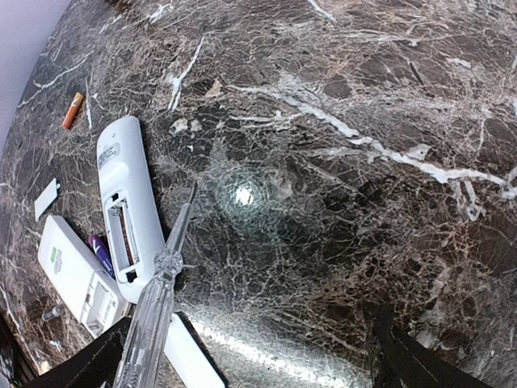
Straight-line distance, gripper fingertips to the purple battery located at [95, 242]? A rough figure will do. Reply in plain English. It's 160 mm.
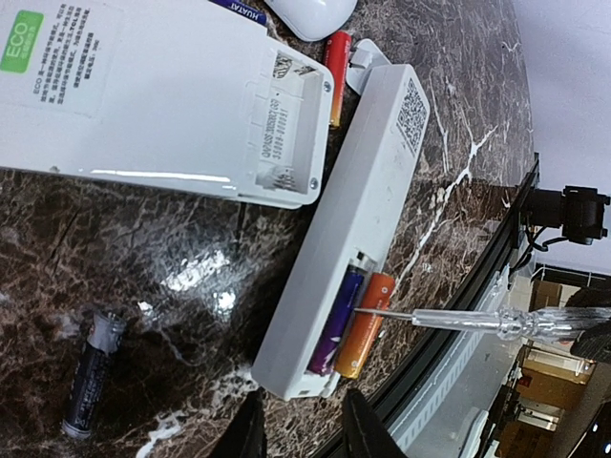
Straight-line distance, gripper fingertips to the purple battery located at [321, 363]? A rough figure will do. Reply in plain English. It's 23 mm.
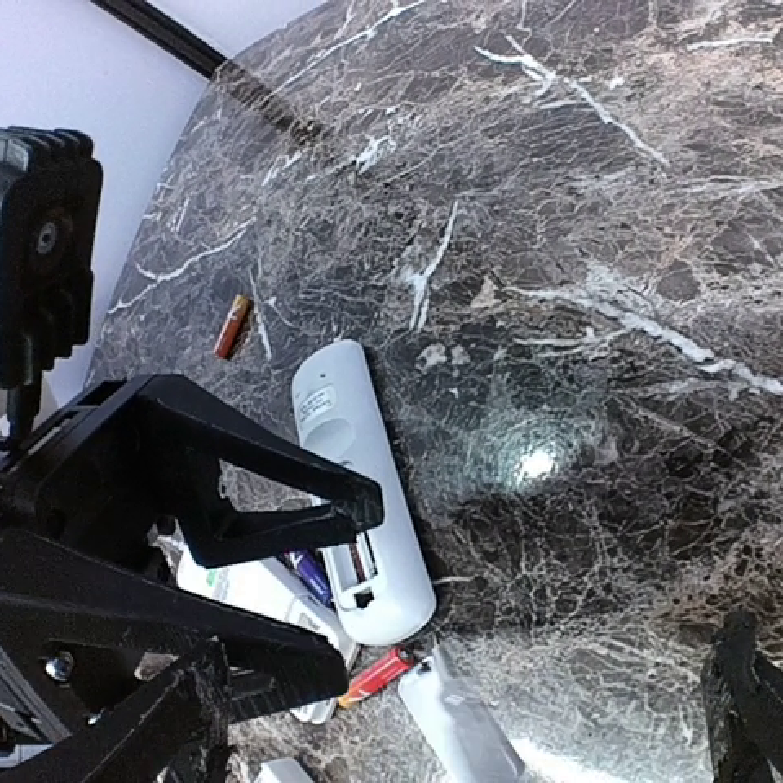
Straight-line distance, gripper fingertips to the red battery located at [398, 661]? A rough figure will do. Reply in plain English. It's 127 mm.
